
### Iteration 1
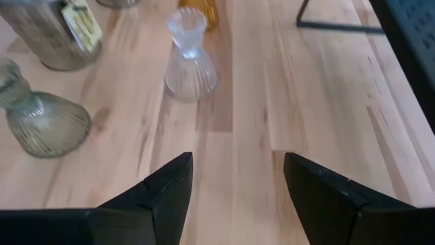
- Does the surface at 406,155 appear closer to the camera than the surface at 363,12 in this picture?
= Yes.
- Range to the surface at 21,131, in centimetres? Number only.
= 20.3

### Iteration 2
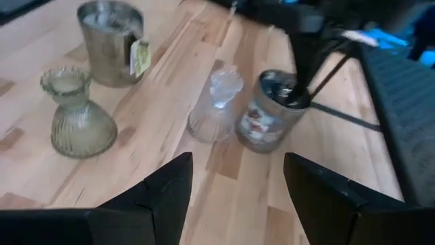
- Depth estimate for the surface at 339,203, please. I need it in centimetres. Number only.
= 6.5
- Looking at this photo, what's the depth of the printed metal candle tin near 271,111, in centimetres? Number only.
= 26.6
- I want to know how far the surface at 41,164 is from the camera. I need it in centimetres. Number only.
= 23.5

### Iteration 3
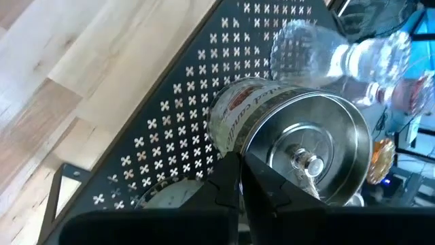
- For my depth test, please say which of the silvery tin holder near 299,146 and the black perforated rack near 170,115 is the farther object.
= black perforated rack
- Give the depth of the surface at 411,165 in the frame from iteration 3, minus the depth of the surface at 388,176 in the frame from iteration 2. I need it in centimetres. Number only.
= 219.4

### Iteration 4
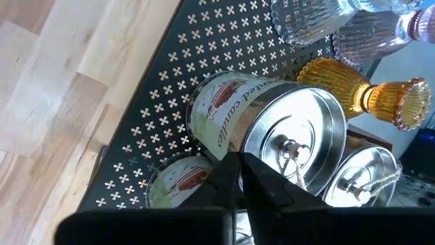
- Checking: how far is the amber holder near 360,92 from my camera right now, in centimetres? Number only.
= 18.3
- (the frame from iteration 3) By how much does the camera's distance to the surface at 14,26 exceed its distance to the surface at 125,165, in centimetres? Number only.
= 4.9
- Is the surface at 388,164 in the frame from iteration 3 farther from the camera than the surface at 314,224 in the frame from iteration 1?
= Yes.
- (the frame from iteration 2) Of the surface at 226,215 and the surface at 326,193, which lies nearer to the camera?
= surface at 326,193
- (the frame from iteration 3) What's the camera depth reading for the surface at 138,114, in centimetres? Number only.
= 15.5
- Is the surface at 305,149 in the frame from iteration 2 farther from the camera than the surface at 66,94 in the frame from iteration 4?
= Yes.
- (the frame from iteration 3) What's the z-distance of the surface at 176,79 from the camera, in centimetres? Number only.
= 16.2
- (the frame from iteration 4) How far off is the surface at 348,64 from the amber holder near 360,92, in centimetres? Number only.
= 7.0
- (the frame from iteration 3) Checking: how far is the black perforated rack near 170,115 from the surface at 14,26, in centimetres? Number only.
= 18.5
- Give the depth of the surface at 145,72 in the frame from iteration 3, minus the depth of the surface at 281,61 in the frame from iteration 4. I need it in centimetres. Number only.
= 7.2
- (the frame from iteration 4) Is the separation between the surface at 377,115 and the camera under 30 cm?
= Yes.
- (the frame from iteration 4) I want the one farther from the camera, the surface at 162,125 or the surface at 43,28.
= surface at 43,28
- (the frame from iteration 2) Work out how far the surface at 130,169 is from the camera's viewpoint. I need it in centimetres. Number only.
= 25.8
